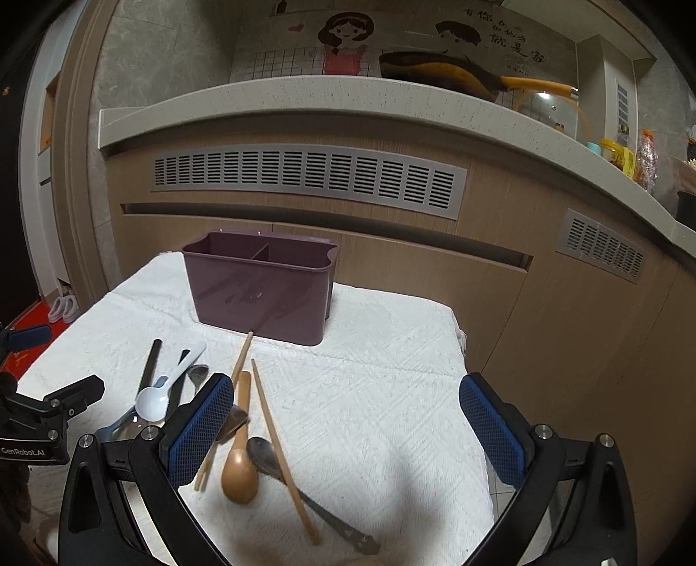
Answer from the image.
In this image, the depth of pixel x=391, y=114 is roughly 0.29 m.
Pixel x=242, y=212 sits 0.43 m from the camera.
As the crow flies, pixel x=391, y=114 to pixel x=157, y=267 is 0.50 m.
